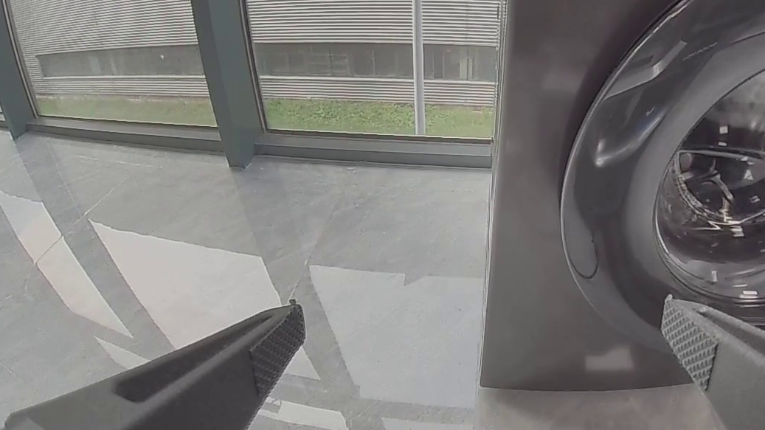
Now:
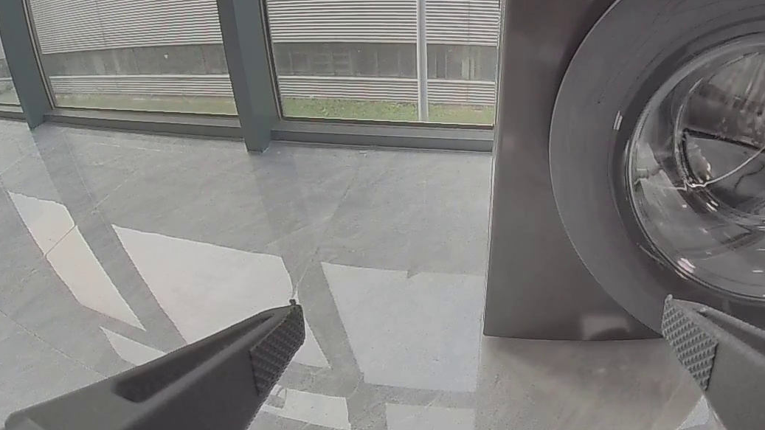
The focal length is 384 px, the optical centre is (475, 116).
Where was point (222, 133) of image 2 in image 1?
[203, 147]
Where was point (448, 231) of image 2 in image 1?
[442, 261]
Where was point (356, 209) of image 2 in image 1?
[343, 235]
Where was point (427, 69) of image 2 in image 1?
[423, 70]
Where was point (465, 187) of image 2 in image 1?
[461, 209]
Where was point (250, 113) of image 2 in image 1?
[231, 126]
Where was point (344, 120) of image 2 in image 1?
[332, 133]
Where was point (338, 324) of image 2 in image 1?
[321, 369]
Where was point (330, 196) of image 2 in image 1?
[316, 219]
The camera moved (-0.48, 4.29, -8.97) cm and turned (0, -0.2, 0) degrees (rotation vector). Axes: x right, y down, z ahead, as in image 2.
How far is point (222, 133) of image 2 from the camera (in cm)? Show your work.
Same point in image 1: (203, 147)
Lens distortion: too large to triangulate
Depth ≈ 127.5 cm
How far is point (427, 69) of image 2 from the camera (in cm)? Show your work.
Same point in image 1: (423, 70)
Lens distortion: small
Corrected for the turn = (423, 70) rotated by (0, 0.2, 0) degrees = (424, 70)
Shift in x = 424 - 427 = -3 px, too small to triangulate
Depth ≈ 122.2 cm
